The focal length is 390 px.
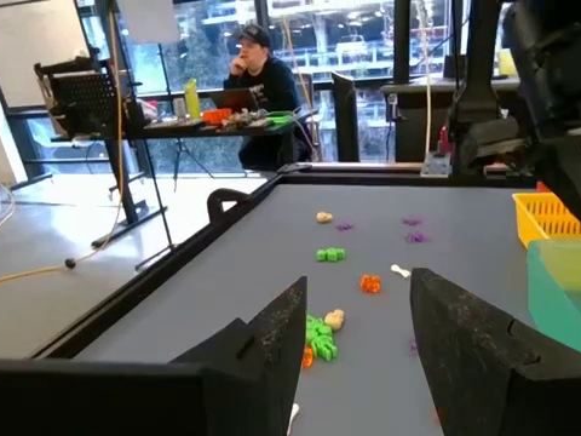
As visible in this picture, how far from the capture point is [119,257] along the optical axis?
263.0cm

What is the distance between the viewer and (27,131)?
4.271m

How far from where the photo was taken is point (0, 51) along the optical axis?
3790 mm

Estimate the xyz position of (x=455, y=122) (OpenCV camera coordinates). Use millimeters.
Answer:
(281, -161, 648)

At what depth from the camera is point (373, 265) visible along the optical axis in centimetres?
47.0

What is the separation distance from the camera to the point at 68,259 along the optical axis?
2655 millimetres

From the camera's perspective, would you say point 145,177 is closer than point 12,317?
No

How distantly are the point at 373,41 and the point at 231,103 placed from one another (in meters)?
1.323

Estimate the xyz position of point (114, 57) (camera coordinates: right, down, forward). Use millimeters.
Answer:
(-945, -864, 2171)

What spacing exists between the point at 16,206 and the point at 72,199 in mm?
570

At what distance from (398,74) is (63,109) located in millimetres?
1966

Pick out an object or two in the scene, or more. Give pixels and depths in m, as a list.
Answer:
- desk (185,130): 2.169 m

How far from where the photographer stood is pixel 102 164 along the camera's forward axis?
432.3cm

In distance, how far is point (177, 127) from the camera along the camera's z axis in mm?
2192

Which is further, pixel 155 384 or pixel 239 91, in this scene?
pixel 239 91

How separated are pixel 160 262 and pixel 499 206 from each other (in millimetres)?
506

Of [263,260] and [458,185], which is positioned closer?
[263,260]

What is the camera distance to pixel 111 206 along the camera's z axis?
360.6 cm
